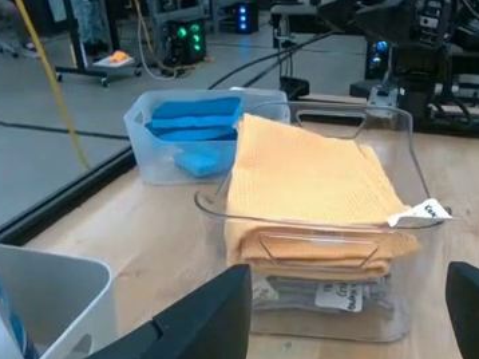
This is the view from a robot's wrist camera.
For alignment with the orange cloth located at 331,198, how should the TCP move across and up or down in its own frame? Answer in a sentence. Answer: The gripper should go 0.7 cm right and 5.0 cm down.
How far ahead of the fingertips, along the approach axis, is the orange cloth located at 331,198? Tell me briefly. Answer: Estimated 19.9 cm.
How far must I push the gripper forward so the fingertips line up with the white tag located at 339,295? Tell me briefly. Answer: Looks like 15.1 cm.
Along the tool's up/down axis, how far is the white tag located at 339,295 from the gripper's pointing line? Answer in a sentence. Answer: Shift 10.0 cm down to line up.
